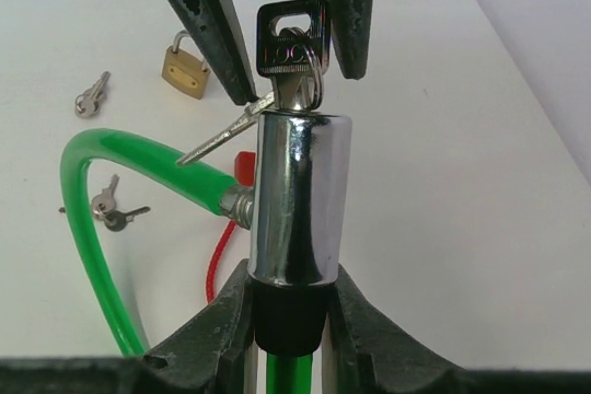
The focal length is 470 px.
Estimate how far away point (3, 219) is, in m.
0.297
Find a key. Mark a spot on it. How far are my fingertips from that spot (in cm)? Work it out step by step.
Where the fingertips would meet: at (293, 271), depth ~ 14.9 cm
Key: at (118, 218), depth ~ 32.3 cm
Ahead = object depth - fingertip depth = 32.3 - 14.9 = 17.4 cm
Right of the fingertips ~ -12.2 cm
Down from the fingertips ~ -1.7 cm
Straight-line distance = sqrt(ahead**2 + right**2 + down**2) = sqrt(17.4**2 + (-12.2)**2 + (-1.7)**2) = 21.3 cm
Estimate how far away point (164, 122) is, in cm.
37.2
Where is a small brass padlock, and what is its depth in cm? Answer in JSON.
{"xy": [186, 72], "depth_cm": 37.3}
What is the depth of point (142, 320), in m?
0.302
